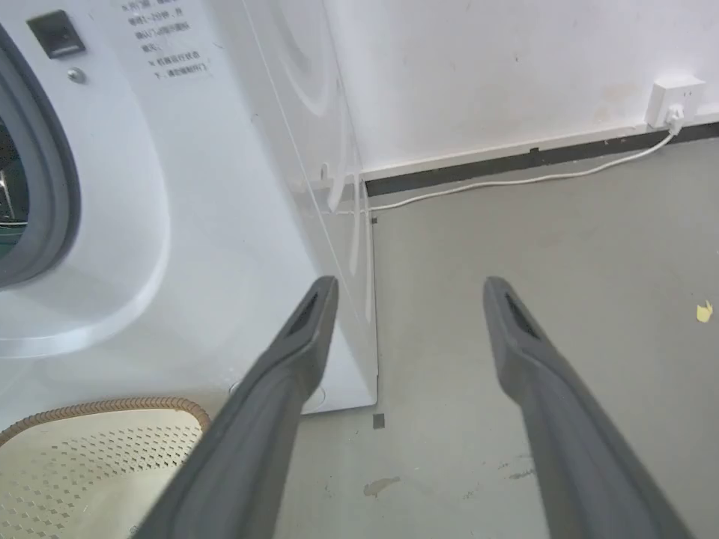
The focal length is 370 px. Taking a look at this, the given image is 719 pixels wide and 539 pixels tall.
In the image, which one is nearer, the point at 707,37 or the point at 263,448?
the point at 263,448

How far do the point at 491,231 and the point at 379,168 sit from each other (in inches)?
11.84

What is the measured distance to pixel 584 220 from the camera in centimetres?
67.0

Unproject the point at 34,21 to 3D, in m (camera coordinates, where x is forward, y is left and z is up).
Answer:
(0.207, 0.179, 0.137)

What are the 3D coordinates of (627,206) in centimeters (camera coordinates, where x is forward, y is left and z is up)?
(66.6, -53.1, 12.5)

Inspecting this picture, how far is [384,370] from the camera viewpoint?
0.560 metres

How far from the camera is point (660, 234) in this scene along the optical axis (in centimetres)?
60.1

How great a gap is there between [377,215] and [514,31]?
17.65 inches

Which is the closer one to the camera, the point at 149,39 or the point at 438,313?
the point at 149,39

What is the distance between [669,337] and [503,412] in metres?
0.272

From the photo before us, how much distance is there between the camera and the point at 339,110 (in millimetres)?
596

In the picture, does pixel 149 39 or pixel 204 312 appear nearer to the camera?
pixel 149 39

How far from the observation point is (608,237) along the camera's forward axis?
2.057 ft

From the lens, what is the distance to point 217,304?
0.341 metres

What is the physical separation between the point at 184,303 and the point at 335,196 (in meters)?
0.198

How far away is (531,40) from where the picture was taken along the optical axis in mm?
641

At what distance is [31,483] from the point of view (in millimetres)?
467

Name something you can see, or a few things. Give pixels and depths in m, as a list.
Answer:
- socket (674, 101): 0.677 m
- basket (73, 463): 0.498 m
- washing machine (207, 224): 0.279 m
